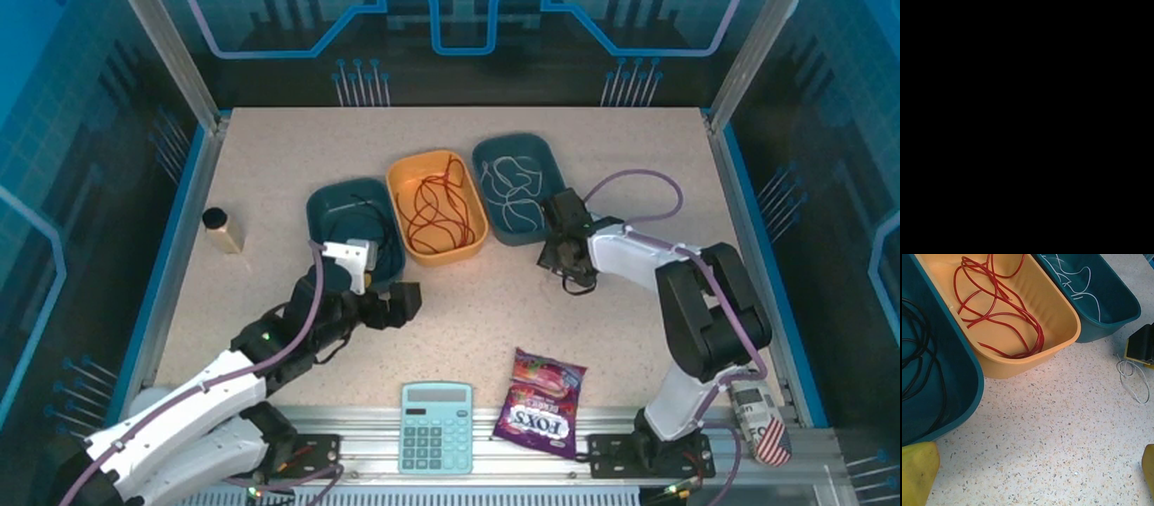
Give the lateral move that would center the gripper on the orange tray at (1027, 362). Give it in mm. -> 14 left
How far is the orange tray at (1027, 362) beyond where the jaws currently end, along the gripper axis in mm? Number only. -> 138
